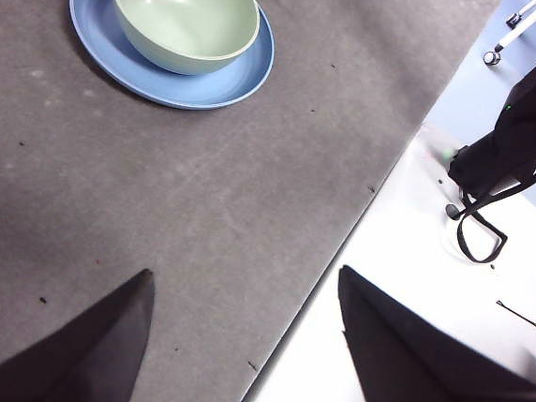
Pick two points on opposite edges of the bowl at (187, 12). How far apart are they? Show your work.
Actual size: about 13.5 cm
Edge pixels: (117, 13), (258, 13)
Size in the image = 258 - 117 = 141 px
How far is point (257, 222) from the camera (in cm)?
38.5
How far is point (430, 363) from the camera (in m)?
0.074
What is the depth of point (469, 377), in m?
0.070
